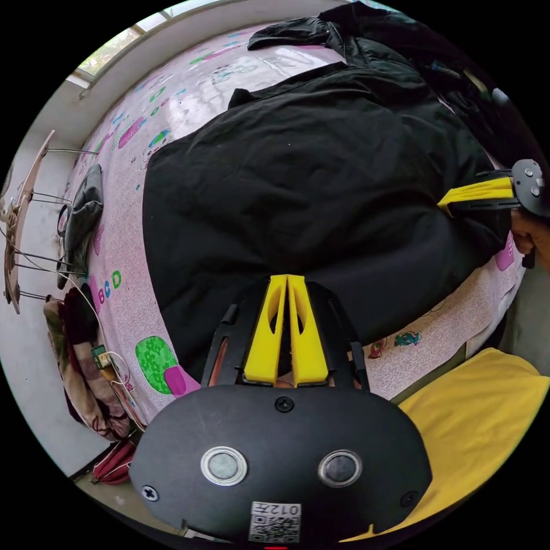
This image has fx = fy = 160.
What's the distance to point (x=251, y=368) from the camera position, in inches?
~2.5 inches.
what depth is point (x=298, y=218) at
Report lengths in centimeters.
~17.4 centimeters.
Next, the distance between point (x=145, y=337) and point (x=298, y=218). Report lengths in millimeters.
~336 millimeters.
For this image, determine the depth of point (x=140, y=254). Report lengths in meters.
~0.242 meters.
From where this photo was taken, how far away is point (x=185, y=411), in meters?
~0.040 meters.
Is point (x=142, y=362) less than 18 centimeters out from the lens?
No.
